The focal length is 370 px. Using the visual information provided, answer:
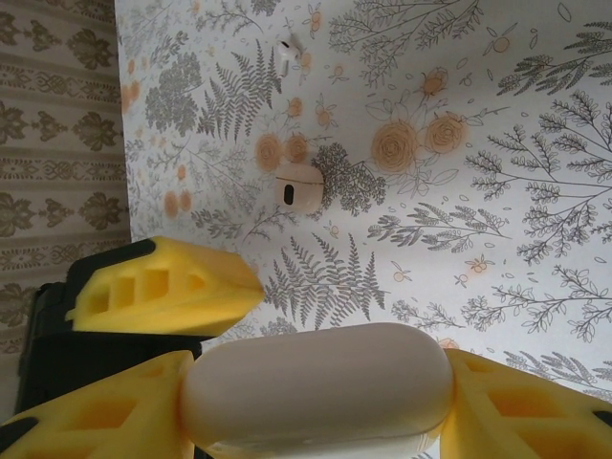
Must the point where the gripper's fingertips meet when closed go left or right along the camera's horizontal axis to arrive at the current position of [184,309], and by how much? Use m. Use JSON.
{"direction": "left", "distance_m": 0.040}

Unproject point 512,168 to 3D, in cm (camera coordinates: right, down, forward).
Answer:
(13.3, -4.0, 24.3)

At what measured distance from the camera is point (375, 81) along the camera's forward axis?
304 millimetres

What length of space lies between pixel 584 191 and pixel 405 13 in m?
0.179

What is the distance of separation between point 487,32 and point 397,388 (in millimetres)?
259

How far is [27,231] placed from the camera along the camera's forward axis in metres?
0.592

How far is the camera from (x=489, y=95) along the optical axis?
24.8 cm

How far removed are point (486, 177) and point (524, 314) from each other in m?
0.094

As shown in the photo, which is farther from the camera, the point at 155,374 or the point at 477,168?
the point at 477,168

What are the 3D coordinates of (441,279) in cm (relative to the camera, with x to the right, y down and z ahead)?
(10.0, 3.8, 28.1)

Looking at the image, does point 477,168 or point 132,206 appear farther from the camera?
point 132,206

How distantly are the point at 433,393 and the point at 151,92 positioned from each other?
1.950 ft

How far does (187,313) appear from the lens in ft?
0.387

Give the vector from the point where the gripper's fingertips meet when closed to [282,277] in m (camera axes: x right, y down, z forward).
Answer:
(-0.029, 0.016, 0.303)

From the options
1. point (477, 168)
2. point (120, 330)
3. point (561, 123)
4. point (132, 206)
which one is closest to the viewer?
point (120, 330)

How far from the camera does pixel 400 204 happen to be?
299mm

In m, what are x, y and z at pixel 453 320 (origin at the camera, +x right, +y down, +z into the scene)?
(0.108, 0.068, 0.277)

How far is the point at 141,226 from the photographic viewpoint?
612 millimetres

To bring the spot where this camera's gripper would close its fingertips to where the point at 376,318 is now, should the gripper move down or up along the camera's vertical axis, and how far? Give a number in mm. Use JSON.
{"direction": "down", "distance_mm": 42}

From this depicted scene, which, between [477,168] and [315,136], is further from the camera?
[315,136]

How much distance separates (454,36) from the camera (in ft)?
0.850

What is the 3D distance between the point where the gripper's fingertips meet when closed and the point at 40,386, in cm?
9.9

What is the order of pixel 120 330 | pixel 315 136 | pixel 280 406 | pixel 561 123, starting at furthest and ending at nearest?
pixel 315 136
pixel 561 123
pixel 120 330
pixel 280 406

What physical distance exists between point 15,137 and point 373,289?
60.7 centimetres

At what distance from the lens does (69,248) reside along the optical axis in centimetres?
63.7

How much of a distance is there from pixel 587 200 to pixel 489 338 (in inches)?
4.35

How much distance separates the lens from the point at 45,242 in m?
0.611
